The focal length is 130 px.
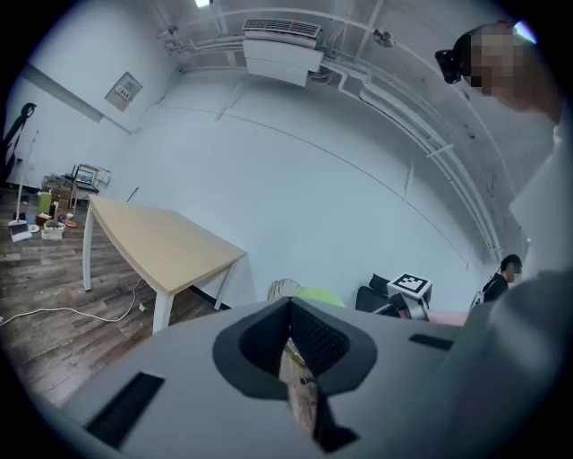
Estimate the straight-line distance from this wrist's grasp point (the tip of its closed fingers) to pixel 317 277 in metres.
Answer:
1.358

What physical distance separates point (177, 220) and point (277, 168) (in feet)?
3.754

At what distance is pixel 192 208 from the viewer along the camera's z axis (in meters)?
1.345

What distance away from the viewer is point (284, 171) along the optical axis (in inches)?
53.61

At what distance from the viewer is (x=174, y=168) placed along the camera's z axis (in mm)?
1348

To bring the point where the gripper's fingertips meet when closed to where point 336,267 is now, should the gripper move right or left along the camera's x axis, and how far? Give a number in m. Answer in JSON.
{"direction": "right", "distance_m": 0.520}

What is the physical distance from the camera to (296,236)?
4.446 ft

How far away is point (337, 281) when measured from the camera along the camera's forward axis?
53.24 inches

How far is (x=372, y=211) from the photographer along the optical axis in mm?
1365

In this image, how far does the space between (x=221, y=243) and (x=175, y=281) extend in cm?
79.0

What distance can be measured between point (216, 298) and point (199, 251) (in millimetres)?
865

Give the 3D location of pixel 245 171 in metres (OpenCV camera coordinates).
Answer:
(-0.436, -0.622, 1.356)

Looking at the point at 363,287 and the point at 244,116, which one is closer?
the point at 363,287

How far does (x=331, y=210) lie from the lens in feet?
4.470

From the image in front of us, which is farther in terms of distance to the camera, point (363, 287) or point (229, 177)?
point (229, 177)

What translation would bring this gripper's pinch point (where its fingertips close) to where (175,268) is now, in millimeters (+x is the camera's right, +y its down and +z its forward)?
(-487, 116, 370)

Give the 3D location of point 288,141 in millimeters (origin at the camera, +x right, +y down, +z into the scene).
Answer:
(27, -998, 1368)

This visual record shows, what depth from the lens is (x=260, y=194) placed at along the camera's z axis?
1.355m

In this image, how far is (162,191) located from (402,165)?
10.389ft

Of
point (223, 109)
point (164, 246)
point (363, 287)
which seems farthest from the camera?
point (223, 109)

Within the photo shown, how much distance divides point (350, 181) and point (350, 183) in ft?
0.070

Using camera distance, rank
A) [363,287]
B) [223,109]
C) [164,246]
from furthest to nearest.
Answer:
[223,109], [363,287], [164,246]

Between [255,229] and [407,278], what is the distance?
50.29 inches

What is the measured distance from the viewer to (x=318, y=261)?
1.354 m

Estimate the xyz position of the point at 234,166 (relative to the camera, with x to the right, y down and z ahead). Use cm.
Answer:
(-57.4, -69.6, 135.5)

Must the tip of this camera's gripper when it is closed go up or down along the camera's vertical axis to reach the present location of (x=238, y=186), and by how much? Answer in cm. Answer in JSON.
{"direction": "up", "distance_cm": 51.5}
